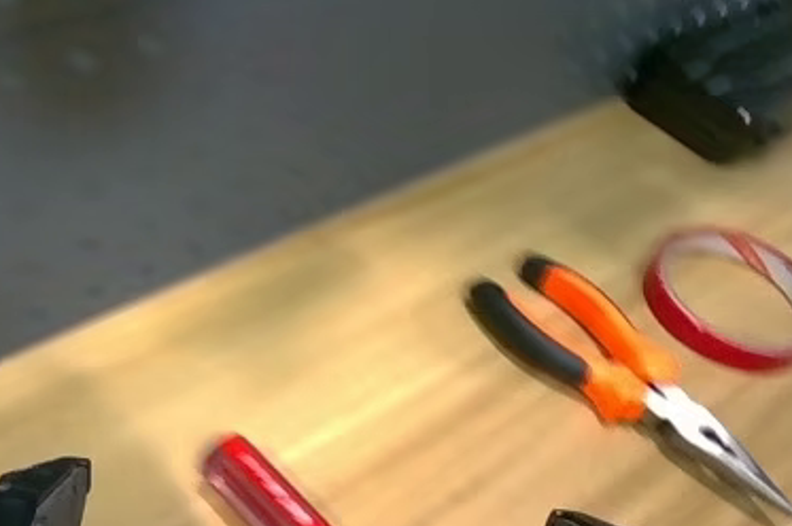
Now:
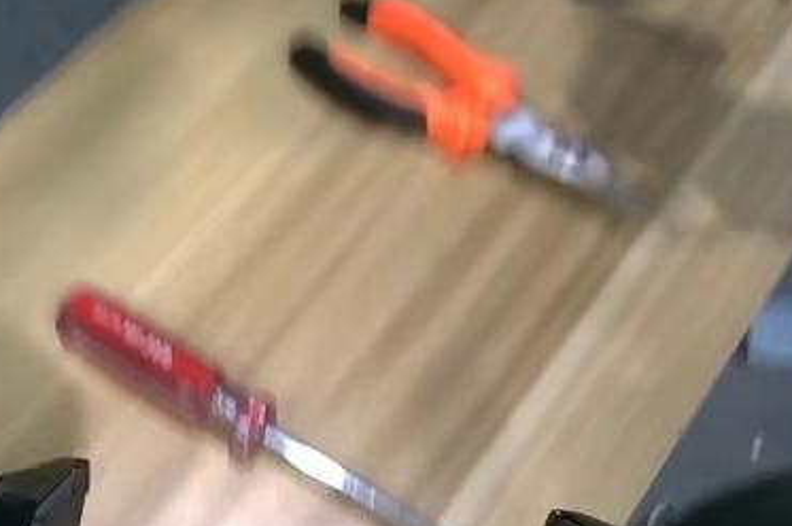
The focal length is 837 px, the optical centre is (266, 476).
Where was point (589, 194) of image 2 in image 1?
[736, 480]
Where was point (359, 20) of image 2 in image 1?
[532, 284]
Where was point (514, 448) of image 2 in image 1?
out of view
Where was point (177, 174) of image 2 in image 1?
[344, 363]
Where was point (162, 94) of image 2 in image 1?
[346, 293]
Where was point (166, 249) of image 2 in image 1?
[319, 424]
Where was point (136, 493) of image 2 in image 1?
out of view
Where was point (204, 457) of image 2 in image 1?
out of view
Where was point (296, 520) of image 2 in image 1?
out of view
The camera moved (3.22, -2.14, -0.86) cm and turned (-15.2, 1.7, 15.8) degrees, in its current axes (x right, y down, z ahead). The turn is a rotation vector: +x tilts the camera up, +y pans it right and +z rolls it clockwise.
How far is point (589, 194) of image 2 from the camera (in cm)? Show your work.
Same point in image 1: (736, 480)
Lens distortion: small
With the camera's turn undone = (736, 480) rotated by (15.2, -1.7, -15.8) degrees = (680, 125)
Disparity in x = 680 - 589 = 91 px
Pixels from centre = 680 - 266 = 414 px
Depth = (focal length * move right - pixels from centre * move ahead) / disparity = (837 * 3.22 - 414 * (-0.86)) / 91 = (2695.14 - (-356.04)) / 91 = 3051.18 / 91 = 33.5 cm
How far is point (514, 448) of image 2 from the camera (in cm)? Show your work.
Same point in image 1: out of view, so can't triangulate
Depth ≈ 29.7 cm
